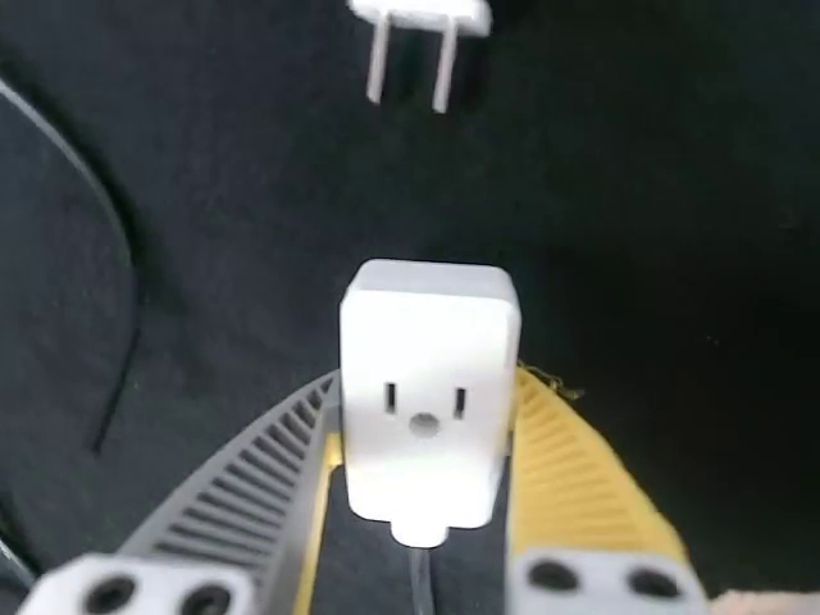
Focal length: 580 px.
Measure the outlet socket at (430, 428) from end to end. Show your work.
Real size: about 5.9 cm
Edges: (430, 263), (430, 547)
Size in the image = 547 - 263 = 284 px
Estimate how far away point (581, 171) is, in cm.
11.8
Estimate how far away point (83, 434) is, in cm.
16.2
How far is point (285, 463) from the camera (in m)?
0.097
